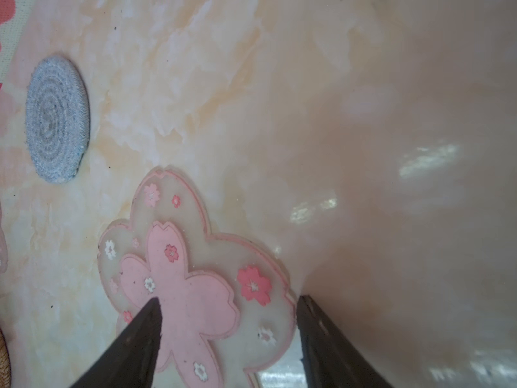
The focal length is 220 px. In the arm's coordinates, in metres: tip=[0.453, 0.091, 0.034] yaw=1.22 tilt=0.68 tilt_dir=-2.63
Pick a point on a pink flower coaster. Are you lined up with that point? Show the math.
Pink flower coaster: pixel (218, 283)
Spot straight below the gripper: (246, 289)
Offset right in the picture: about -0.016 m
Offset up in the picture: about -0.002 m
Picture right, in the arm's axes = (cos(yaw), sin(yaw)) = (cos(1.22), sin(1.22)) = (0.344, 0.939)
Picture up, in the arm's axes = (-sin(yaw), cos(yaw)) = (-0.939, 0.344)
Move = offset right * picture right + offset up * picture up = -0.016 * (0.344, 0.939) + (-0.002) * (-0.939, 0.344) = (-0.004, -0.016) m
Goal = tip + move = (0.453, 0.091) + (-0.004, -0.016) = (0.449, 0.075) m
Distance to move = sqrt((-0.004)^2 + (-0.016)^2) = 0.016 m
Lined up (within 0.02 m)? 0.016 < 0.02, so yes
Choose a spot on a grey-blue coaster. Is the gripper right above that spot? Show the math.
Grey-blue coaster: pixel (56, 104)
Spot straight below the gripper: (246, 289)
Offset right in the picture: about -0.177 m
Offset up in the picture: about 0.112 m
Picture right, in the arm's axes = (cos(yaw), sin(yaw)) = (cos(1.22), sin(1.22)) = (0.344, 0.939)
Picture up, in the arm's axes = (-sin(yaw), cos(yaw)) = (-0.939, 0.344)
Move = offset right * picture right + offset up * picture up = -0.177 * (0.344, 0.939) + 0.112 * (-0.939, 0.344) = (-0.166, -0.128) m
Goal = tip + move = (0.453, 0.091) + (-0.166, -0.128) = (0.287, -0.037) m
Distance to move = sqrt((-0.166)^2 + (-0.128)^2) = 0.210 m
Lined up (within 0.02 m)? 0.210 >= 0.02, so no
